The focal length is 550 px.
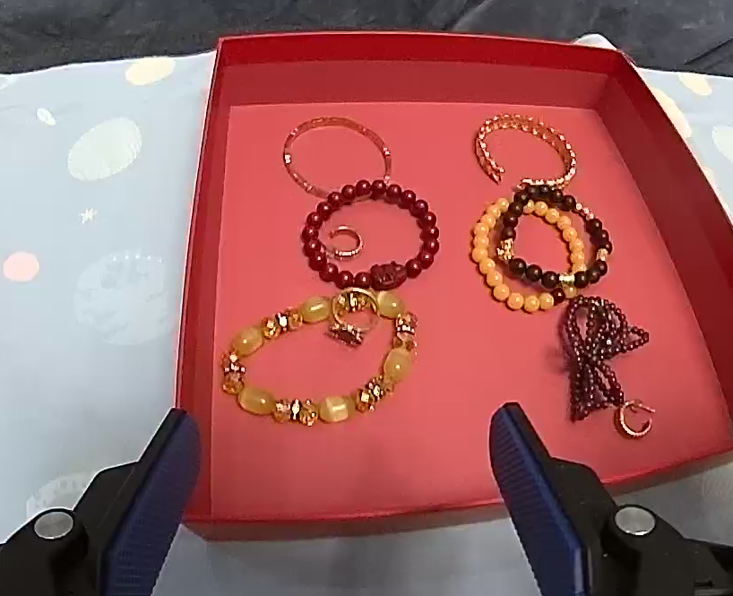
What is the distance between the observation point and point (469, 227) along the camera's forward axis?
0.876 ft

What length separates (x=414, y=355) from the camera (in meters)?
0.228

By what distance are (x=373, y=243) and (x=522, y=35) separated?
0.683 m

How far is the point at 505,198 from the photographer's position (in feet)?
0.893

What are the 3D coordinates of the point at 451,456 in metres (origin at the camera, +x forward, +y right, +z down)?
(0.206, 0.033, 0.062)

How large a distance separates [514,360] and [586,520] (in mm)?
154

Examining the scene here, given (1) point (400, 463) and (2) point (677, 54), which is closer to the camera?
(1) point (400, 463)

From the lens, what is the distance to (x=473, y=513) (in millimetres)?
163

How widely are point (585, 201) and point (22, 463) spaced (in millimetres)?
302

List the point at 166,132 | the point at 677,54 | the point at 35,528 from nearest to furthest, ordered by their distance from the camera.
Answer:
the point at 35,528 < the point at 166,132 < the point at 677,54

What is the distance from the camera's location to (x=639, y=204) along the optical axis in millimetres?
285

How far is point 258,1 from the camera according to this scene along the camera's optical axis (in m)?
0.681

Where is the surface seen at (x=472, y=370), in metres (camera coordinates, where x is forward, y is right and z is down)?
(0.227, 0.044, 0.031)

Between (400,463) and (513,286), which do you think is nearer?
(400,463)

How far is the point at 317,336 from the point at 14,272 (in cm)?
15.3

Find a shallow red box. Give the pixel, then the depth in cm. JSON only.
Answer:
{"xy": [711, 242], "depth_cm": 23.2}

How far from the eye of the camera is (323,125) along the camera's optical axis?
29.6 centimetres

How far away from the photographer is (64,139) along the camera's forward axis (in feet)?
0.925
